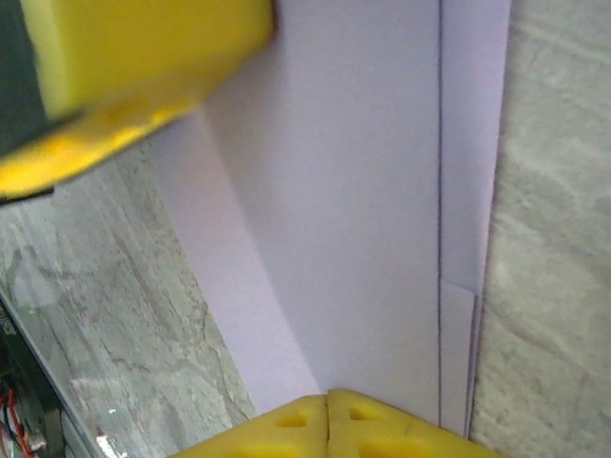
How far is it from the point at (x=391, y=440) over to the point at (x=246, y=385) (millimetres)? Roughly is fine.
57 mm.
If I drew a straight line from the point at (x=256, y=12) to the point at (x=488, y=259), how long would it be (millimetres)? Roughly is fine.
55 mm.
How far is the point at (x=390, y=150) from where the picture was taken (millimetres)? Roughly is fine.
73 mm.
